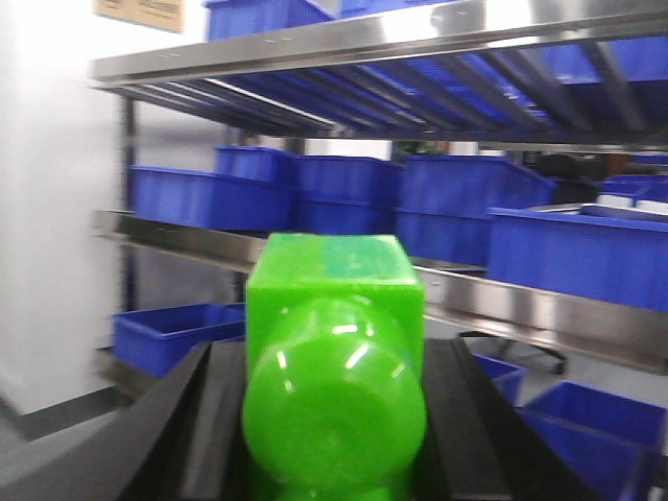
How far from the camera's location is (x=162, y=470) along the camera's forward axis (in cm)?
7.8

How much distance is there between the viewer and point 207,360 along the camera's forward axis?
0.111m

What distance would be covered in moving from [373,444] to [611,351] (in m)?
1.035

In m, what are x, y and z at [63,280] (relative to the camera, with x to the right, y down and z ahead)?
(-1.030, 0.210, 2.110)

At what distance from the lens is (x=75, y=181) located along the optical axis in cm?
209.6

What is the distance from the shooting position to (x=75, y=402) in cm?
224.2

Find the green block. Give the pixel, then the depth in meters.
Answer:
(334, 303), 0.091 meters

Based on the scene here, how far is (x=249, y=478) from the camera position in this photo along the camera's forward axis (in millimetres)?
90

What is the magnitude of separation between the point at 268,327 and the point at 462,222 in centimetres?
138.2

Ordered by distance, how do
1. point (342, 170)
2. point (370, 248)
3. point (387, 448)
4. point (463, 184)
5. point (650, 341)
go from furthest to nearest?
1. point (342, 170)
2. point (463, 184)
3. point (650, 341)
4. point (370, 248)
5. point (387, 448)

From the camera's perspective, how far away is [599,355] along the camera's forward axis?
0.960 metres

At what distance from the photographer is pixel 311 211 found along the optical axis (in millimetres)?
1804

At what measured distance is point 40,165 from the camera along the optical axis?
201.8 centimetres

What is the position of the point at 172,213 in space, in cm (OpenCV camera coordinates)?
(-48.5, -4.7, 171.5)

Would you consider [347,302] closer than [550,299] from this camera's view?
Yes

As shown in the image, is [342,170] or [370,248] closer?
[370,248]

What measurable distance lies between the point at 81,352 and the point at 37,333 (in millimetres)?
199

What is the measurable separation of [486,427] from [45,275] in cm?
228.5
